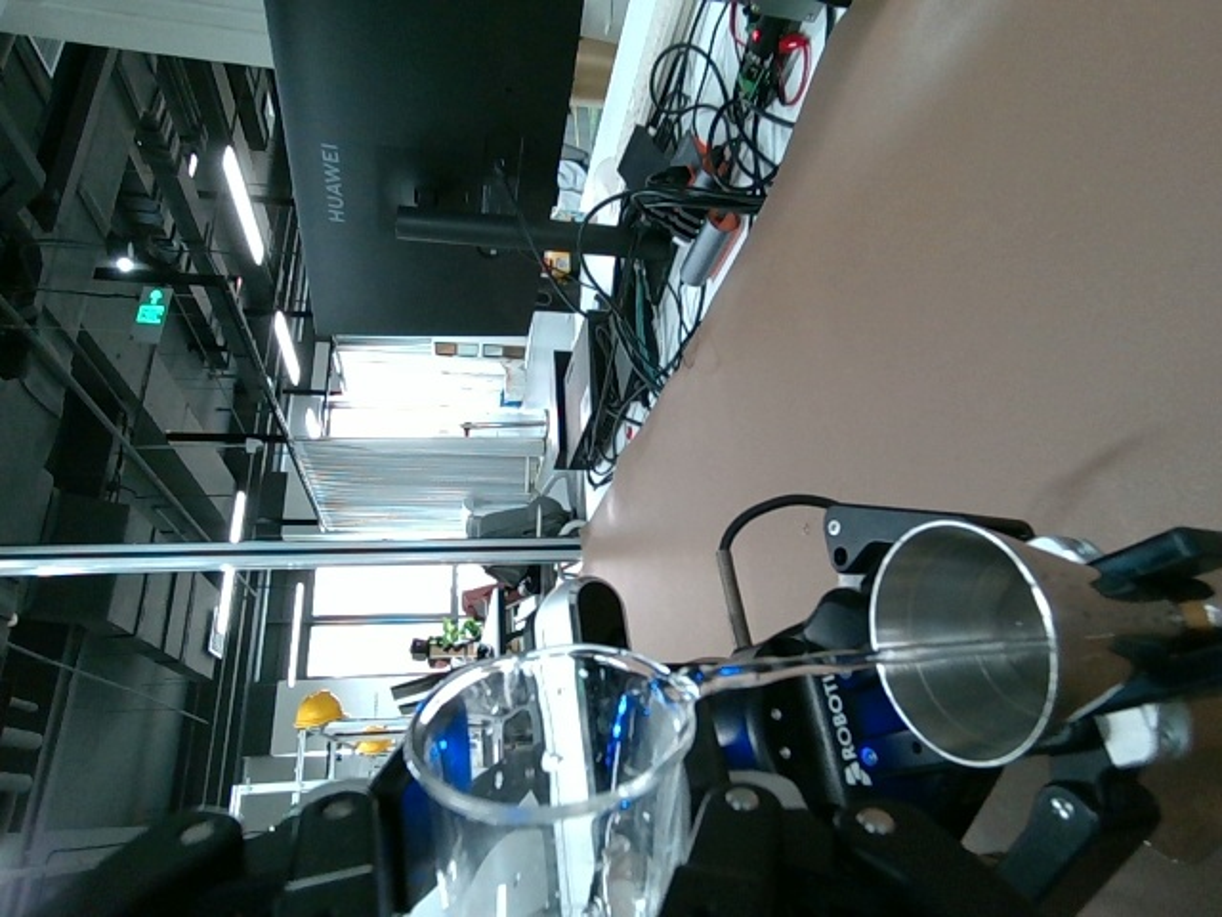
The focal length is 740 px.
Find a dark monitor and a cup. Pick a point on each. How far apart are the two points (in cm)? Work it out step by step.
Dark monitor: at (413, 100), depth ≈ 80.9 cm
Cup: at (545, 755), depth ≈ 14.9 cm
Gap in the image plane ≈ 50.3 cm
Depth gap = 80.9 - 14.9 = 66.0 cm
Distance = √(gap in the image plane² + depth gap²) = √(50.3² + 66.0²) = 83.0 cm
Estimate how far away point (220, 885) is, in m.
0.101
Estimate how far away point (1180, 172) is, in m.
0.267
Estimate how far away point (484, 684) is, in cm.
14.7
